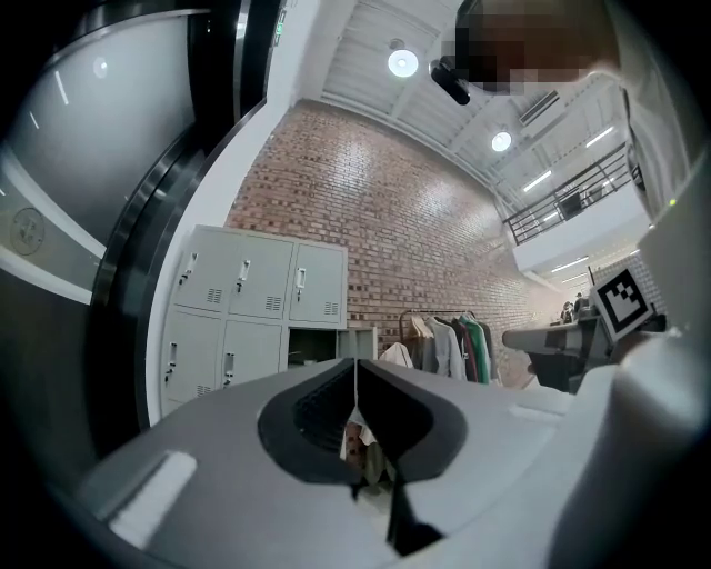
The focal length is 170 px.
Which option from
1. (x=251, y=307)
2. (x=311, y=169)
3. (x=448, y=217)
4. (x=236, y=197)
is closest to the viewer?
(x=251, y=307)

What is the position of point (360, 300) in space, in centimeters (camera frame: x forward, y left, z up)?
(136.4, -2.4, -16.8)

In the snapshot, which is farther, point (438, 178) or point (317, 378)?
point (438, 178)

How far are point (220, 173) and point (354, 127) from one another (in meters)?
2.414

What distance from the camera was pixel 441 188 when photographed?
2.423m

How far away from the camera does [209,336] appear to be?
0.571 m

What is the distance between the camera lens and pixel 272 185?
137.5cm

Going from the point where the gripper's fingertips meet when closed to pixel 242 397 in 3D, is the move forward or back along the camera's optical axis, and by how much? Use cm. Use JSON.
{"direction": "back", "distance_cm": 5.6}

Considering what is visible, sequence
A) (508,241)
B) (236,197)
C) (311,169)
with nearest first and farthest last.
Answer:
(236,197)
(311,169)
(508,241)

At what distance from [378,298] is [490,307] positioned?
181.8 cm

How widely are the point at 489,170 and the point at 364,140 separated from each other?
11.641ft

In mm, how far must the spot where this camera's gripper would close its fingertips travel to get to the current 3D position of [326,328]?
710

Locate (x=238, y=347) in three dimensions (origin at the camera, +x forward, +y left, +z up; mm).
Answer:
(607, 514, -290)

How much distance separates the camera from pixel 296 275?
0.807 metres

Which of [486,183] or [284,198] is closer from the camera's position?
[284,198]

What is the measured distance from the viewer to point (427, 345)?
1109 mm

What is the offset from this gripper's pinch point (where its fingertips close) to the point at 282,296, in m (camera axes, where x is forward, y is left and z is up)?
(0.642, 0.362, -0.022)

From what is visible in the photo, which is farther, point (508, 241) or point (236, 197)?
point (508, 241)

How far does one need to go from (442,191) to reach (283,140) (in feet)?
8.040

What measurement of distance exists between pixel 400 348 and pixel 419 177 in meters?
2.480

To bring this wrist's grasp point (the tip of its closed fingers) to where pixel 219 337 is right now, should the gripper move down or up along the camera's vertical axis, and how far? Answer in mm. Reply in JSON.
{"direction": "down", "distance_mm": 195}

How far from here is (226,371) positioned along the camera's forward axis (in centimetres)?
55.3

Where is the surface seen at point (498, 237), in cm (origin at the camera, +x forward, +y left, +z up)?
(272.2, -281.1, 86.0)

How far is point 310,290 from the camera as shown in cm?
81.0

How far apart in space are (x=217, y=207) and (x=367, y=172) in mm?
1684

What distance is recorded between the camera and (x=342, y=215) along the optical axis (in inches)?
60.93

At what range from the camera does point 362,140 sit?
2135mm
